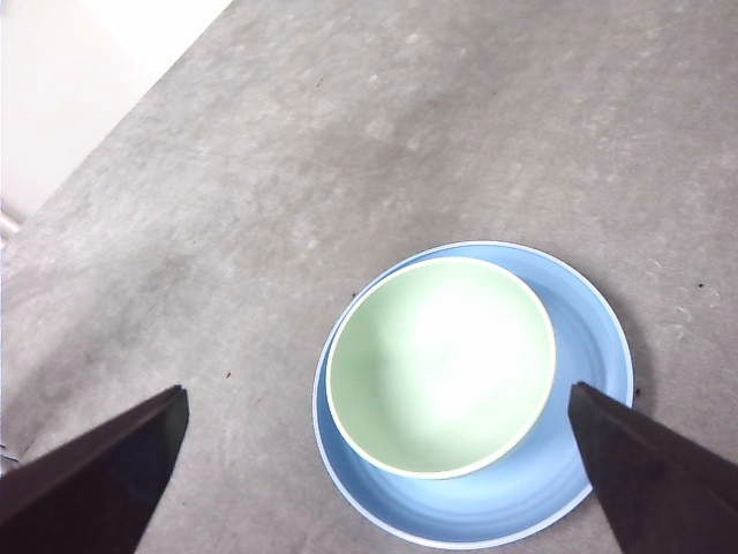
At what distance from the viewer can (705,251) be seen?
0.33 metres

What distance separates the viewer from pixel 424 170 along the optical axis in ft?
1.54

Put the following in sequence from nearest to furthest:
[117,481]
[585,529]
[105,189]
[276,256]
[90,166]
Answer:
[117,481] < [585,529] < [276,256] < [105,189] < [90,166]

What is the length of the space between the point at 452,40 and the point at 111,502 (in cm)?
56.7

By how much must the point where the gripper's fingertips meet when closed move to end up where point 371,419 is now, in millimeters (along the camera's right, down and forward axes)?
(-5, 57, 188)

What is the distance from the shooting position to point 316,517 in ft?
1.09

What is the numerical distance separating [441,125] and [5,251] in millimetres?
595

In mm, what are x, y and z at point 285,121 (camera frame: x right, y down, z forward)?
(-107, -178, 602)

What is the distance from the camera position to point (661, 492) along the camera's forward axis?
88 millimetres

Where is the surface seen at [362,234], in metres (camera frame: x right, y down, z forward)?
(-0.014, -0.035, 0.454)

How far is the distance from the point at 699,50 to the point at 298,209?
0.37m

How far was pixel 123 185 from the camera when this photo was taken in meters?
0.66

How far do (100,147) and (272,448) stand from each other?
0.58 metres

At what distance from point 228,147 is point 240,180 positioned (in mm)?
72

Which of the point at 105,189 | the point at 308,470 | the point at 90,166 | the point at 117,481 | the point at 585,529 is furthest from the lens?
the point at 90,166

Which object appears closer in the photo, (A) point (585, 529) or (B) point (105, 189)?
(A) point (585, 529)

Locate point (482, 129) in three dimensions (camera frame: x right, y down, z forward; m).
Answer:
(0.094, -0.131, 0.470)

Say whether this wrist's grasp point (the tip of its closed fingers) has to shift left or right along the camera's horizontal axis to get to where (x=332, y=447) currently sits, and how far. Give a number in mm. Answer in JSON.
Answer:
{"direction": "left", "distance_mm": 30}

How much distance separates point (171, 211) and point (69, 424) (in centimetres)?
24.3

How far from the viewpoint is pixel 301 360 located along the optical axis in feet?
1.32

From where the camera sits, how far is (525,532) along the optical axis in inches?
10.56

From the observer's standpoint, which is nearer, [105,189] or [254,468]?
[254,468]

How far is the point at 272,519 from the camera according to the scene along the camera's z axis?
34.2 centimetres

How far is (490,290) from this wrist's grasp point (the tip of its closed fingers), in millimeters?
204

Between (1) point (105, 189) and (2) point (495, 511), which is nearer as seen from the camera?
(2) point (495, 511)

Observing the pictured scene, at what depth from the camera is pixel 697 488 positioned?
0.08m

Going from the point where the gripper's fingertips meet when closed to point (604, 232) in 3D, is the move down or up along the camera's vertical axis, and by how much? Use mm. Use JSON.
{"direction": "up", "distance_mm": 60}
